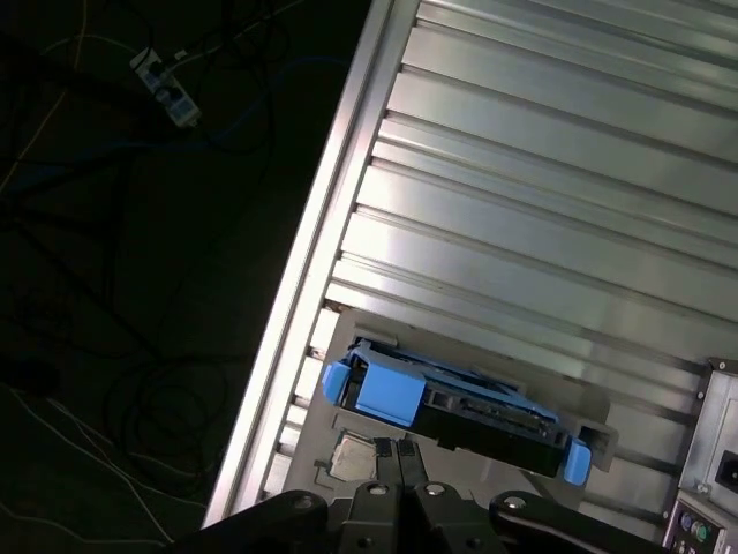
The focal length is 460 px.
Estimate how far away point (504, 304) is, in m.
0.36
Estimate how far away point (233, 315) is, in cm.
119.6
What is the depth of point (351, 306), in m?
0.36
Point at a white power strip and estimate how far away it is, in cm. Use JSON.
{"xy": [159, 81], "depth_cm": 119.7}
